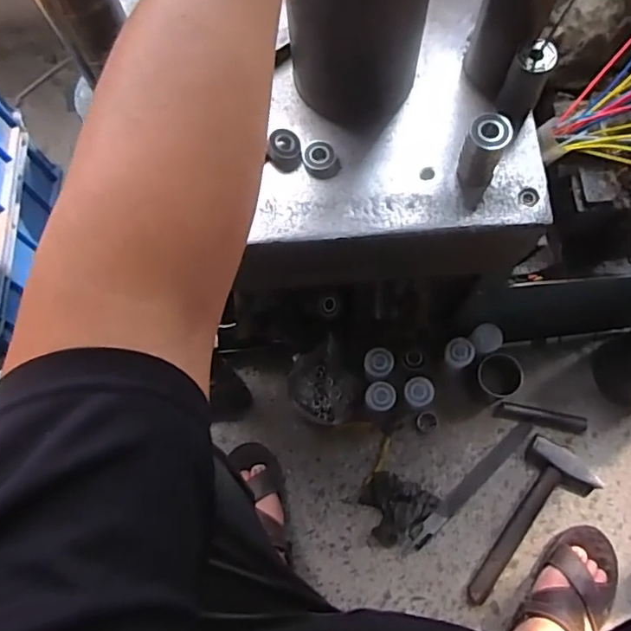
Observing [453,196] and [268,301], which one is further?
[268,301]

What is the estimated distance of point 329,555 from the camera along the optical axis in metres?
0.86

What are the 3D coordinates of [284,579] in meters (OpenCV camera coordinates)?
(-0.031, 0.261, 0.537)

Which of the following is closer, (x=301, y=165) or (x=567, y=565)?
(x=301, y=165)

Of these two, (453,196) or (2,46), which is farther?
(2,46)

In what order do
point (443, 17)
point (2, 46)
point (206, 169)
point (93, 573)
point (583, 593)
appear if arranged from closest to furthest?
1. point (93, 573)
2. point (206, 169)
3. point (443, 17)
4. point (583, 593)
5. point (2, 46)

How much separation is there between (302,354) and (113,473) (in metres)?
0.68

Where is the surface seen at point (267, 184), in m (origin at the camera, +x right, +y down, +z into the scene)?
(-0.050, -0.134, 0.563)

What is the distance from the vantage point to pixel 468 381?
35.98 inches

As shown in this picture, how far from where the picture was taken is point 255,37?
0.928ft

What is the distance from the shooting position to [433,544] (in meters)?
0.85

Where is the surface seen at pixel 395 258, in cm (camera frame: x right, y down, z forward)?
(13.2, -9.3, 89.1)

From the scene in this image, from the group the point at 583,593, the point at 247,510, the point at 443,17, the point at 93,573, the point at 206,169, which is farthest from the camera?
the point at 583,593

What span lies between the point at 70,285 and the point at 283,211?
0.36 m

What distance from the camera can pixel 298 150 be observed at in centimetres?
55.9

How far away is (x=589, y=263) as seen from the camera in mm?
710

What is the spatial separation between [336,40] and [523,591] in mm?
806

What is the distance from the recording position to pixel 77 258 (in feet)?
0.72

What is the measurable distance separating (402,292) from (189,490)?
70.7 cm

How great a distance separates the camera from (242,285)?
34.25 inches

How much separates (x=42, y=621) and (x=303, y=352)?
710 millimetres

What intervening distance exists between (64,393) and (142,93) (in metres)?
0.13

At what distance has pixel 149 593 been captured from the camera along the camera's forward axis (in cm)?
20.6
